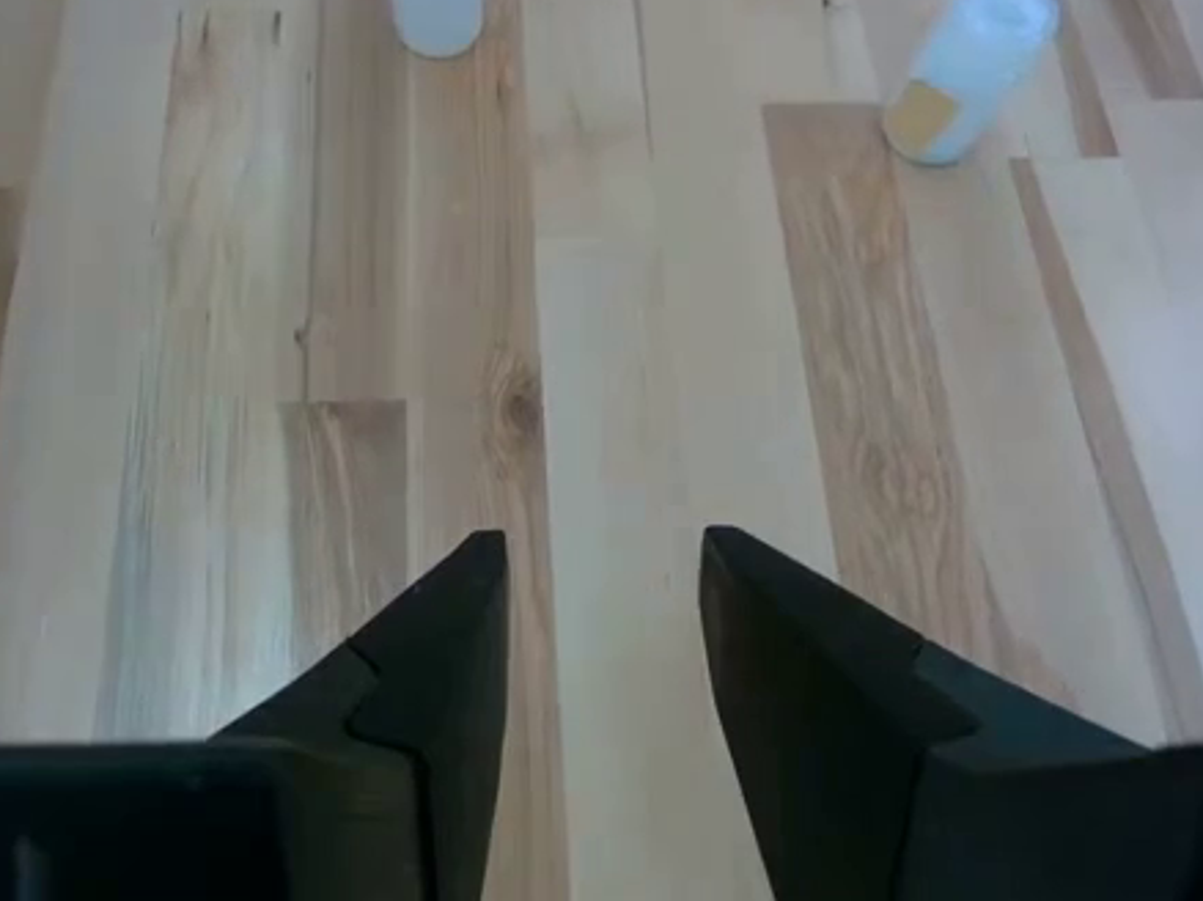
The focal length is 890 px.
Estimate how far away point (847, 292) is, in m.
0.308
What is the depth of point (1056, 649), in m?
0.268
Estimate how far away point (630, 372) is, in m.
0.294
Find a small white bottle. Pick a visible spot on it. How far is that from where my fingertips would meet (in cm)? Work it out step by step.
Where the fingertips would meet: at (604, 574), depth: about 11.0 cm
Small white bottle: at (992, 34), depth: about 27.6 cm
Forward = object depth - fingertip depth = 27.6 - 11.0 = 16.6 cm
Right of the fingertips: about 13.7 cm
Down from the fingertips: about -13.9 cm
Total distance = sqrt(forward^2 + right^2 + down^2) = sqrt(16.6^2 + 13.7^2 + (-13.9)^2) = 25.6 cm
